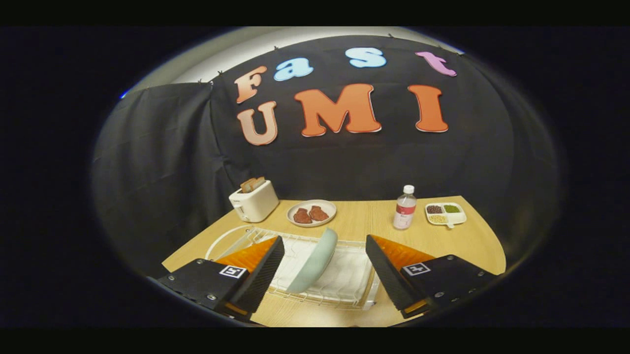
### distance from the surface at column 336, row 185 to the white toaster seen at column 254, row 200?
Approximately 0.357 m.

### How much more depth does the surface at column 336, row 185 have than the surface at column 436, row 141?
Something like 0.215 m.

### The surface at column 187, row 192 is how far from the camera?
I'd say 0.749 m.

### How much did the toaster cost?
Can't tell from the photo.

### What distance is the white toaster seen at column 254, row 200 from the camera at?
The white toaster seen at column 254, row 200 sits about 0.578 m away.

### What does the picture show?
A gripper's two jaws reach over a wooden table with a toaster, a plate of food, a bottle and a few other items, in front of a black curtain with colorful letters.

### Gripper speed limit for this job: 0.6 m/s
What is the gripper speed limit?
The gripper speed limit is 0.6 m/s.

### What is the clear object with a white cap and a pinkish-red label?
It is a plastic bottle.

